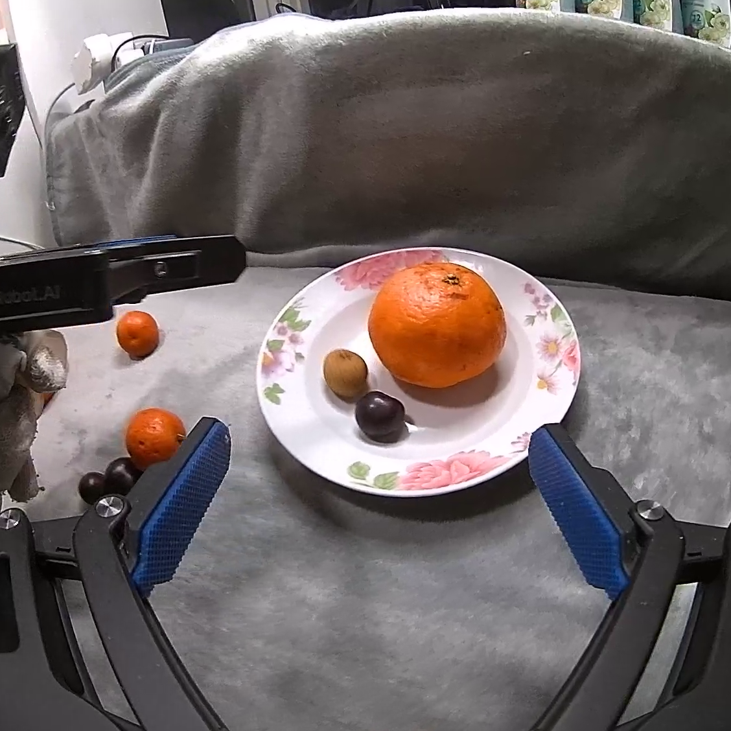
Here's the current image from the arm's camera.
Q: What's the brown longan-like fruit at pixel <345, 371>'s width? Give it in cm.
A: Approximately 2.5cm
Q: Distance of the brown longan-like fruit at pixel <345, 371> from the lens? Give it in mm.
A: Approximately 215mm
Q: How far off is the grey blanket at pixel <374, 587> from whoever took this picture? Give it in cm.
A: Approximately 14.4cm
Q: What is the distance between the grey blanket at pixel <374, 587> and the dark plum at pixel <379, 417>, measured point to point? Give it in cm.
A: Approximately 8.4cm
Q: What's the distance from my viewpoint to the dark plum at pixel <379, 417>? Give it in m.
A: Approximately 0.195m
